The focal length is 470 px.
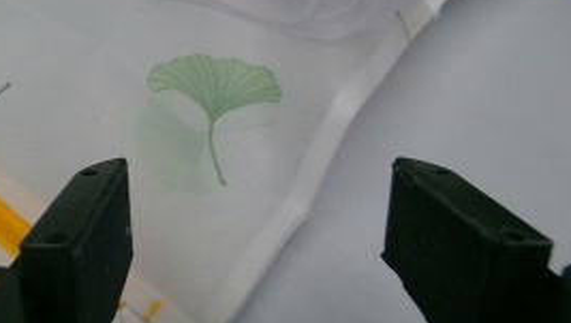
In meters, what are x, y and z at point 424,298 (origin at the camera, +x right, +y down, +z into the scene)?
(0.026, 0.026, 0.092)

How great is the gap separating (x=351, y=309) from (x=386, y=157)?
79 mm

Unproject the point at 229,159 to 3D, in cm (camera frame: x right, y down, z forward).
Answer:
(-2.3, -0.1, 18.5)

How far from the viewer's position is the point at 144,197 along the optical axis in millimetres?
170

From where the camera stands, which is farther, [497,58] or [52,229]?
[497,58]

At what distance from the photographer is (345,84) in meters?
0.194

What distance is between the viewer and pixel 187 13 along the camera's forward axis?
0.770 feet

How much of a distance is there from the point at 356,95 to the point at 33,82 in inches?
5.37

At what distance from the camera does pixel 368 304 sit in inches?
6.83

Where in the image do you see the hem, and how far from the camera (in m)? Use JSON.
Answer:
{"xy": [281, 223], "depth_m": 0.176}

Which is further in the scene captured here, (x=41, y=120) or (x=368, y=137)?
(x=368, y=137)

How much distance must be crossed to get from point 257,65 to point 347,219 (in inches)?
3.08

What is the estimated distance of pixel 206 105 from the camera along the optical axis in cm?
19.6

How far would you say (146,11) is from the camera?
0.229m

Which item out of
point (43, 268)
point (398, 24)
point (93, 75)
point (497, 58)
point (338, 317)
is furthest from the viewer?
point (497, 58)

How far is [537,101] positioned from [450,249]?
23.4 cm

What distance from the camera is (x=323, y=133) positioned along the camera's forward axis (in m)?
0.184

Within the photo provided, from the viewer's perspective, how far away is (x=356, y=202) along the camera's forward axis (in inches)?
7.94
